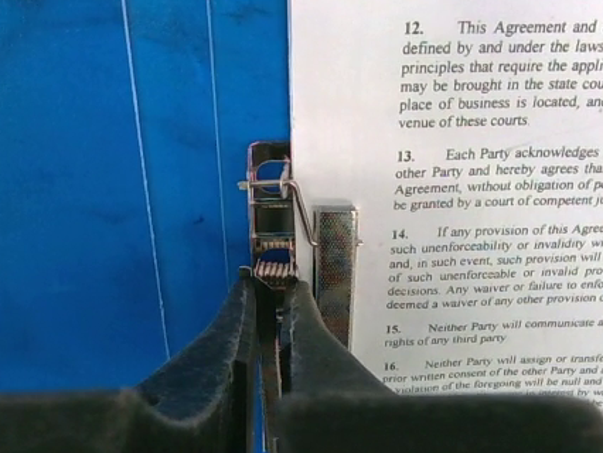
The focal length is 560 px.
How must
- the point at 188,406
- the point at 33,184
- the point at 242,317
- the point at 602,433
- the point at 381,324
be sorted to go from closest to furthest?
the point at 602,433 → the point at 188,406 → the point at 242,317 → the point at 33,184 → the point at 381,324

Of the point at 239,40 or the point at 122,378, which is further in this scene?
the point at 122,378

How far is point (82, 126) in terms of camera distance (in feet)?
0.443

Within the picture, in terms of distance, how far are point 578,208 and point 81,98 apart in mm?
133

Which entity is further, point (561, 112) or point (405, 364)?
point (405, 364)

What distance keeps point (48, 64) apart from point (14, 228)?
0.045m

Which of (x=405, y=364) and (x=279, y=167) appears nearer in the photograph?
(x=279, y=167)

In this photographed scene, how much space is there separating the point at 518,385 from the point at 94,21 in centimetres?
15.9

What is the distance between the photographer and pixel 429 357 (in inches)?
6.64

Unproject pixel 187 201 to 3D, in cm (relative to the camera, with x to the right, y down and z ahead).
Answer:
(-3.0, -0.6, 14.4)

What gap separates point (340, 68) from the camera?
0.133 metres

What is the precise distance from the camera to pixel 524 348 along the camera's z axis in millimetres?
170

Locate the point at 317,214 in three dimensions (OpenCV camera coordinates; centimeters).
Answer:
(0.4, -0.3, 14.3)

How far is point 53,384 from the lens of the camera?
0.165 metres

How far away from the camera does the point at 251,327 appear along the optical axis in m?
0.110

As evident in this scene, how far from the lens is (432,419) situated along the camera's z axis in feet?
0.104

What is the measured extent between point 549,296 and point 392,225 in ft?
0.179

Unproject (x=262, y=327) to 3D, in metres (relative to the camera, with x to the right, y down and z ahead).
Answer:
(-0.008, 0.020, 0.109)

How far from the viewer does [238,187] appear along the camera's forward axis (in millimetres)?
143

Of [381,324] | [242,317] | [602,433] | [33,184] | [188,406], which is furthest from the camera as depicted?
[381,324]

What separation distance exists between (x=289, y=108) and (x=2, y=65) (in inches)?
2.68

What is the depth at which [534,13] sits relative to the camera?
0.428ft
